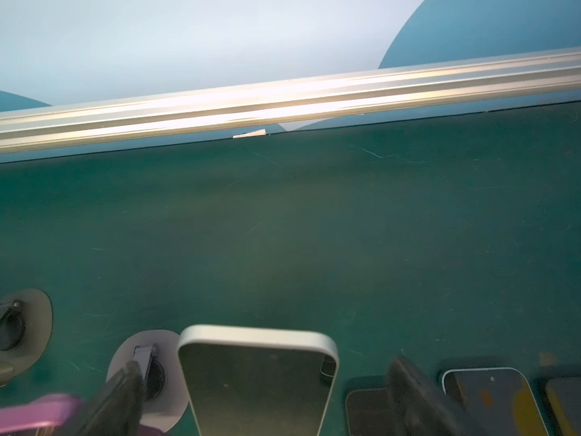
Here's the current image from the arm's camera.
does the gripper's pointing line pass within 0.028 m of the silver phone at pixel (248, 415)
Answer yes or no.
no
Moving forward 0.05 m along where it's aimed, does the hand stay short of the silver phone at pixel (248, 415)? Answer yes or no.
no
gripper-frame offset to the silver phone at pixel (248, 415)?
0.005 m to the left, 0.069 m down, 0.025 m forward
